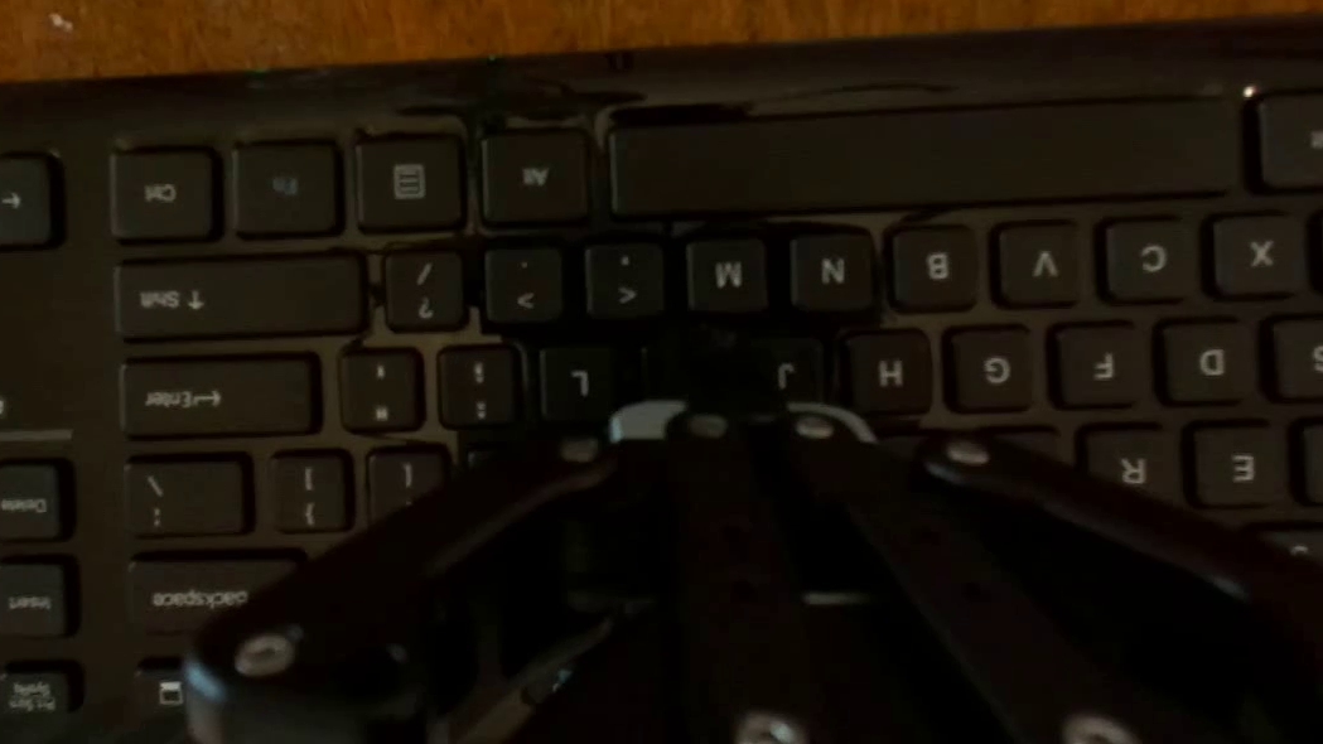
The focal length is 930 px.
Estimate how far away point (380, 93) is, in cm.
17.8
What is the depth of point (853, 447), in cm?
12.4
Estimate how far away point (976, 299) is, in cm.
16.8
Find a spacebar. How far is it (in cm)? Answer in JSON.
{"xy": [1062, 153], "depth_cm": 16.8}
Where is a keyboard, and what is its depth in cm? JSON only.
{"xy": [143, 317], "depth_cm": 17.7}
